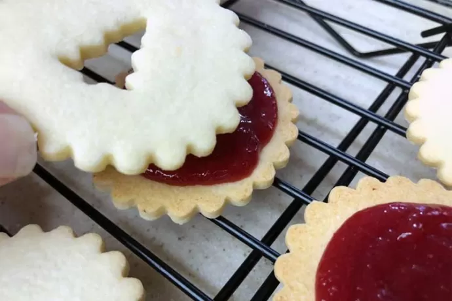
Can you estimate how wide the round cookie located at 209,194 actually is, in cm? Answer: Best guess: 6 centimetres.
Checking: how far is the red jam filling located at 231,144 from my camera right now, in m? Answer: 0.23 metres.
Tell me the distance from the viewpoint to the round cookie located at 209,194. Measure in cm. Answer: Close to 22 centimetres.
